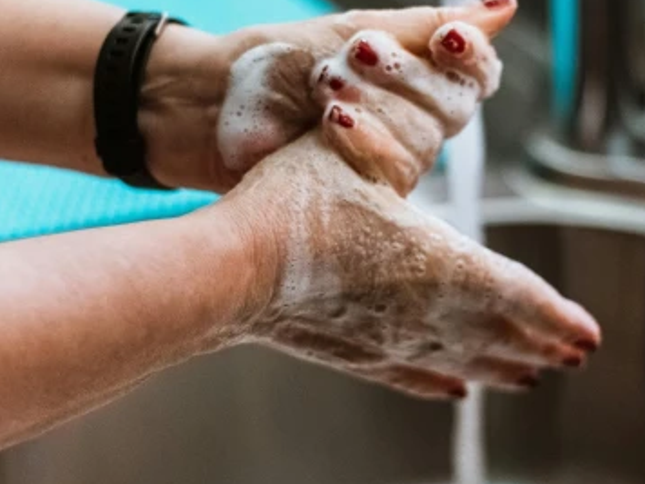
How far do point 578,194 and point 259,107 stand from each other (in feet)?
1.03

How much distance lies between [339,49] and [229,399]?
30 cm

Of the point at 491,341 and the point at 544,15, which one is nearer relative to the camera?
the point at 491,341

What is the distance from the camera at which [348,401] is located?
3.35 ft

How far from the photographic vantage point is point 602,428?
3.37 ft

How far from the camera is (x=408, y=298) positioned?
71 centimetres

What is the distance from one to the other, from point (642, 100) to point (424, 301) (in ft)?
1.31

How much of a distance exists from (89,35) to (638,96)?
1.29ft

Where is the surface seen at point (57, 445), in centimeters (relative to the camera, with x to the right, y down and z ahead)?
(-15, 12, 96)

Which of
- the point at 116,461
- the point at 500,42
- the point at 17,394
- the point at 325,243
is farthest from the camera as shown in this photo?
the point at 500,42

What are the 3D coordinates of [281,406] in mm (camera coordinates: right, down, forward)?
(-25, 102, 1006)

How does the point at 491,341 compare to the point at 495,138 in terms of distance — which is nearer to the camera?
the point at 491,341

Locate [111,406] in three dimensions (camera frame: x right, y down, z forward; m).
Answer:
(-0.12, 0.10, 0.96)

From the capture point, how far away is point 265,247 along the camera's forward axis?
2.15 feet

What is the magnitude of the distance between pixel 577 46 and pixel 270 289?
1.43 ft

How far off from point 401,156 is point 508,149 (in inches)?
14.9

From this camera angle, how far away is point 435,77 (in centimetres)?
75

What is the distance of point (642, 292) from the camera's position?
100cm

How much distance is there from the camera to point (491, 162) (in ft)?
3.53

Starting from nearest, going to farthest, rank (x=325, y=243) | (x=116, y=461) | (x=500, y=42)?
(x=325, y=243)
(x=116, y=461)
(x=500, y=42)

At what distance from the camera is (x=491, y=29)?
0.76 meters

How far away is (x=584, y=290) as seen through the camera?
102cm

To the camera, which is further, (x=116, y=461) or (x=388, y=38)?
(x=116, y=461)
